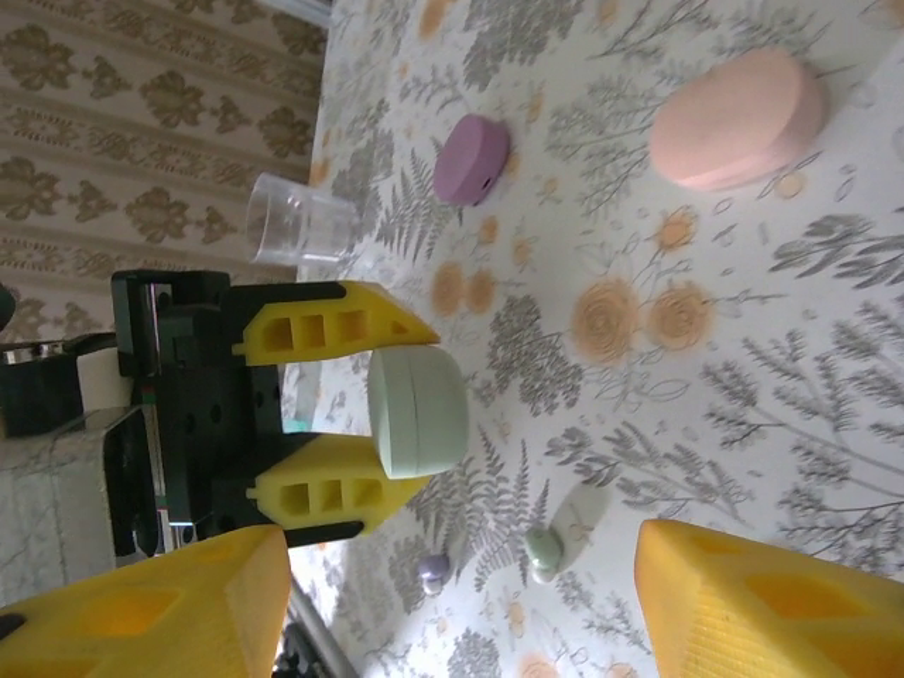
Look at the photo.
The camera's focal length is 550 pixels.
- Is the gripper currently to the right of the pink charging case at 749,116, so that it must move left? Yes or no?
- no
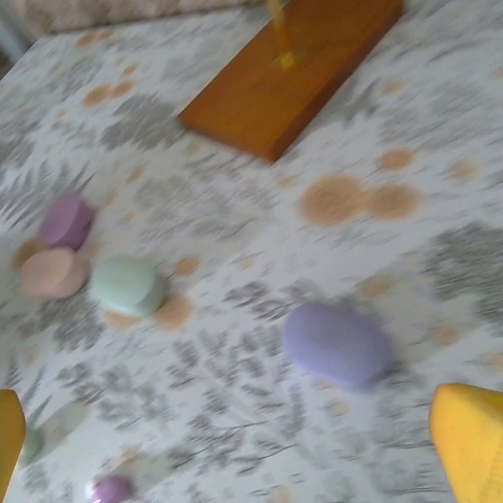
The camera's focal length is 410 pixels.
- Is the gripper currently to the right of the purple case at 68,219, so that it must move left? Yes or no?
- yes
